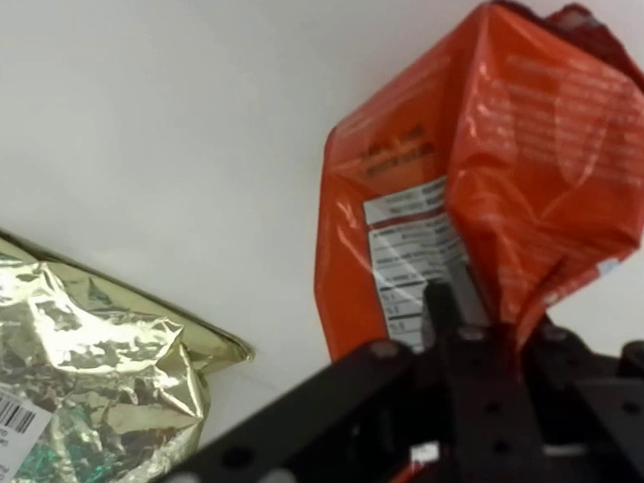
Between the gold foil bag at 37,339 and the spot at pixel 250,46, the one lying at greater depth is the gold foil bag at 37,339.
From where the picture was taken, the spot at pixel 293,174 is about 10.6 inches away.
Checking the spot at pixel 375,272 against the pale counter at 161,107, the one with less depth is the spot at pixel 375,272.
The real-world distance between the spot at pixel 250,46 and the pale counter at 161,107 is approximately 2.3 inches.
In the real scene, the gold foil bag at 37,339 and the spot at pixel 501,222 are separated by 13.3 inches, point to point.
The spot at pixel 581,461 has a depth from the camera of 3.6 inches.
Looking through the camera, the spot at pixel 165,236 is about 13.5 inches away.
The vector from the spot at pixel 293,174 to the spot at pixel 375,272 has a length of 4.3 inches.
